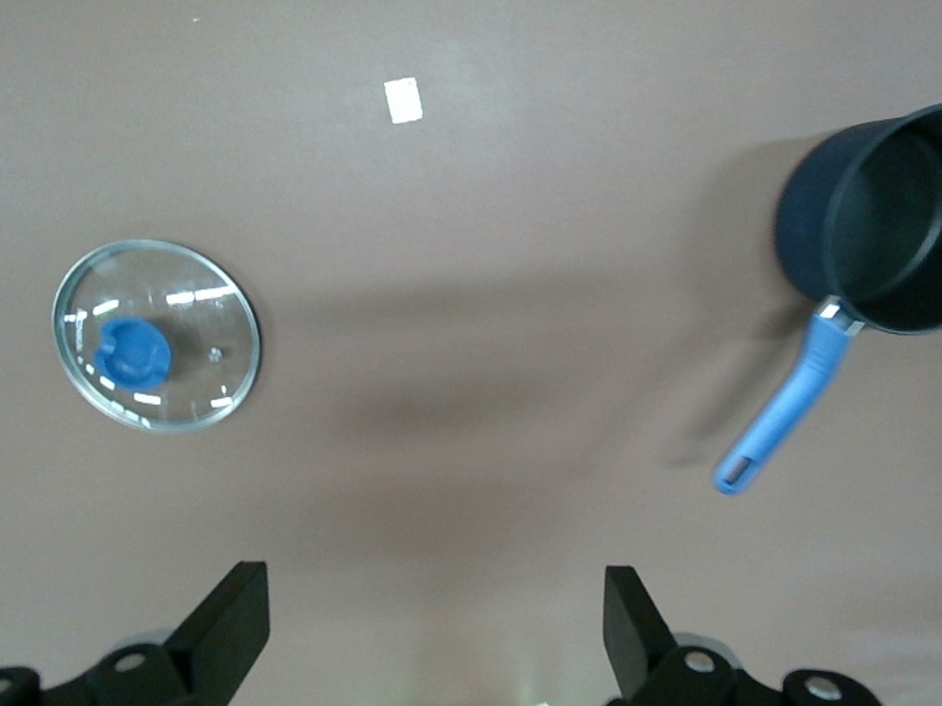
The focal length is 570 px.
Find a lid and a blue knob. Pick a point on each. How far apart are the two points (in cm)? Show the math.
Lid: pixel (155, 330), depth ≈ 44.5 cm
Blue knob: pixel (133, 356), depth ≈ 45.3 cm
Offset across the image ≈ 3.0 cm
Depth offset = 45.3 - 44.5 = 0.8 cm
Distance = √(offset across the image² + depth offset²) = √(3.0² + 0.8²) = 3.1 cm
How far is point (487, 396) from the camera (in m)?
0.53
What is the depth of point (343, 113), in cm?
44.7
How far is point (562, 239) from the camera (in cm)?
48.7
